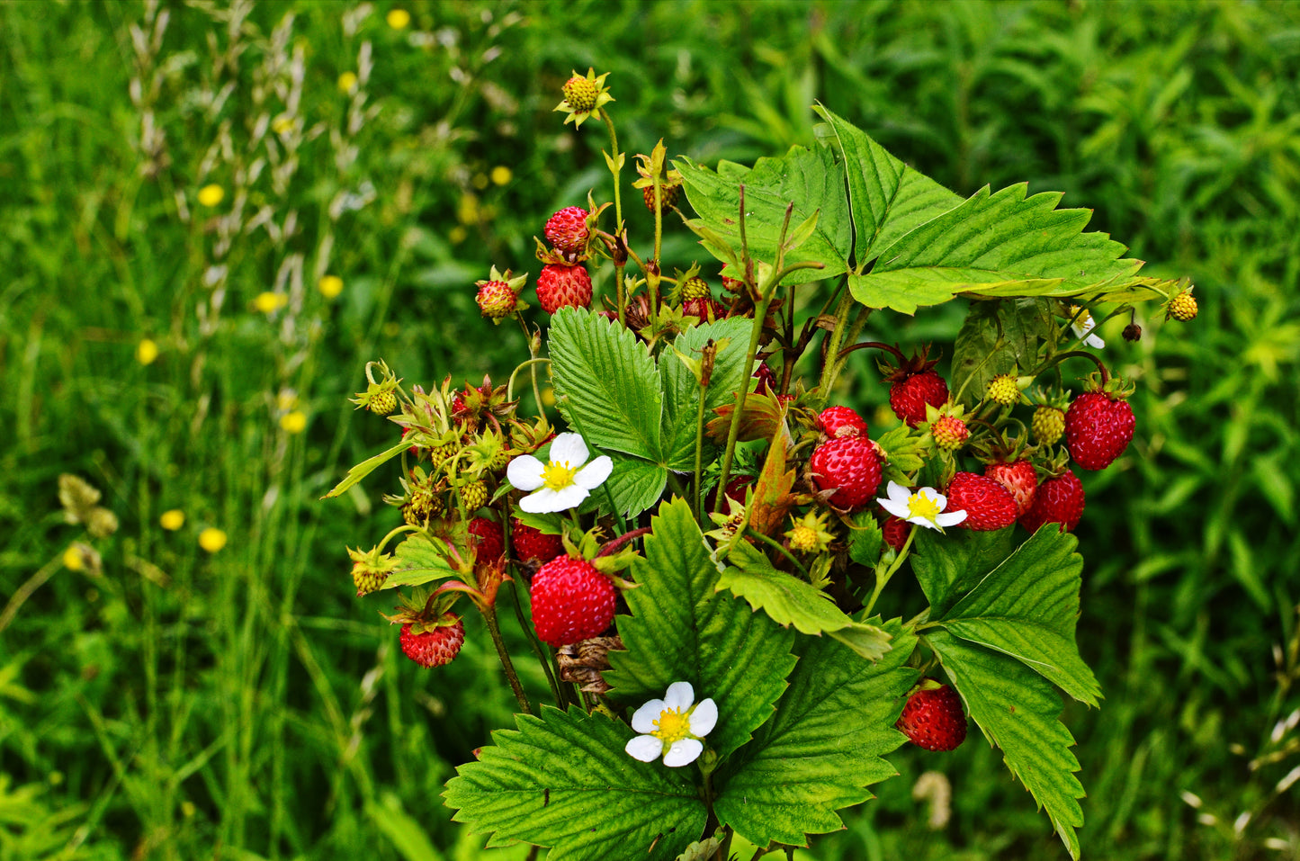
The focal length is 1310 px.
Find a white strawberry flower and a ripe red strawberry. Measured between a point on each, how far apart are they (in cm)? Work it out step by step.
White strawberry flower: pixel (558, 475), depth ~ 21.4 cm
Ripe red strawberry: pixel (571, 601), depth ~ 20.7 cm
Gap in the image plane ~ 2.0 cm
Depth gap = 21.4 - 20.7 = 0.7 cm
Distance = sqrt(gap in the image plane**2 + depth gap**2) = sqrt(2.0**2 + 0.7**2) = 2.1 cm
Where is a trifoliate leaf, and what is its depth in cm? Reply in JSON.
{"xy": [695, 635], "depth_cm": 22.0}
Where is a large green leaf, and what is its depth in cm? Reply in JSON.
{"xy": [995, 254], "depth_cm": 22.3}
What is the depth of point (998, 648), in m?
0.212
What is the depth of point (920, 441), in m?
0.212
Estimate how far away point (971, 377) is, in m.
0.219
